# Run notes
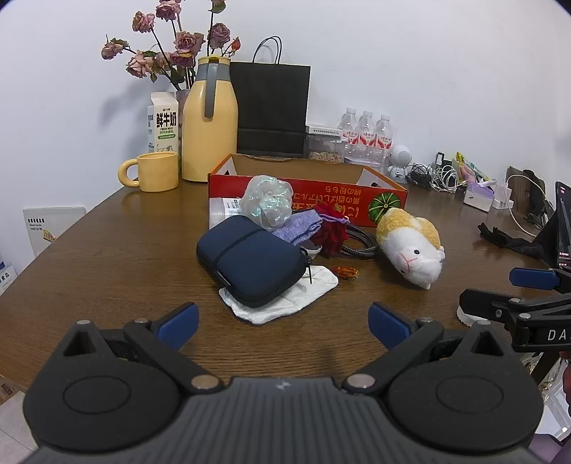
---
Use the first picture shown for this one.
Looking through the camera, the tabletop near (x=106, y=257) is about 0.28 meters away.
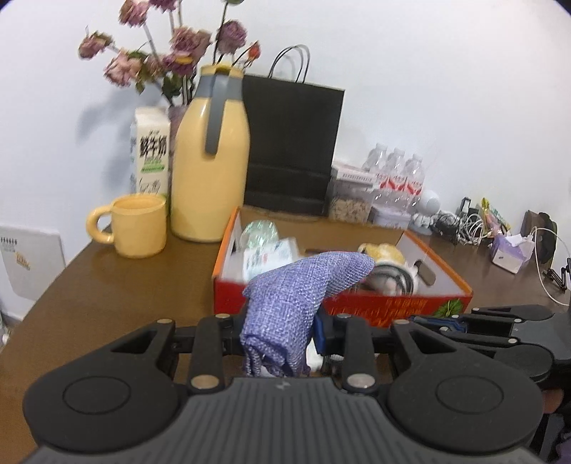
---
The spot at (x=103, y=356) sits 0.06 meters from the camera.
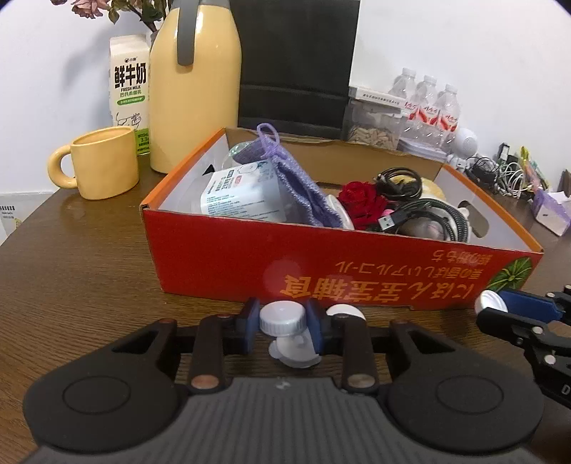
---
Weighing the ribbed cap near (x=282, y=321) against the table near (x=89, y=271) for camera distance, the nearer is the ribbed cap.
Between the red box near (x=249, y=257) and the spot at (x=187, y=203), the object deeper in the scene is the spot at (x=187, y=203).
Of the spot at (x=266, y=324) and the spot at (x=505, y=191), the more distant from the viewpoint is the spot at (x=505, y=191).
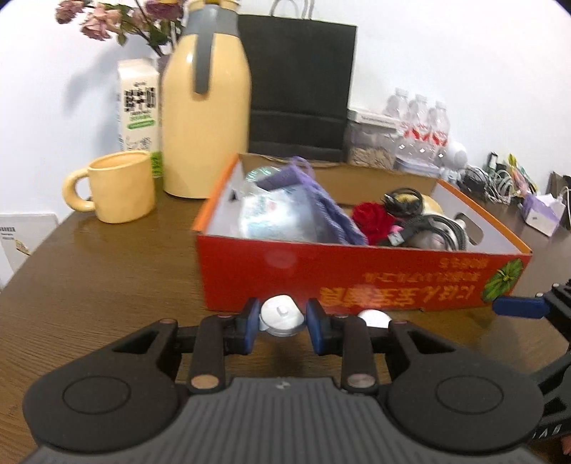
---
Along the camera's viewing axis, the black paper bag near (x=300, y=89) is 0.45 meters out.
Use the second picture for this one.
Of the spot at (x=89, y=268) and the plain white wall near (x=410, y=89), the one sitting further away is the plain white wall near (x=410, y=89).
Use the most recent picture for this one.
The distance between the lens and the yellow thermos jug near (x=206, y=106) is 0.31 meters.
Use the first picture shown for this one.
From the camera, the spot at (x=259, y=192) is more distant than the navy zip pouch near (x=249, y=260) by 0.05 meters.
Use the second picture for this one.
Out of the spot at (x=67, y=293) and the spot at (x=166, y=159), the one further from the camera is the spot at (x=166, y=159).
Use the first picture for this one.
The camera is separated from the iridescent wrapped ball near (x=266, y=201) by 0.27 meters.
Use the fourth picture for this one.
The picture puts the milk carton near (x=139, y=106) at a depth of 0.37 meters.
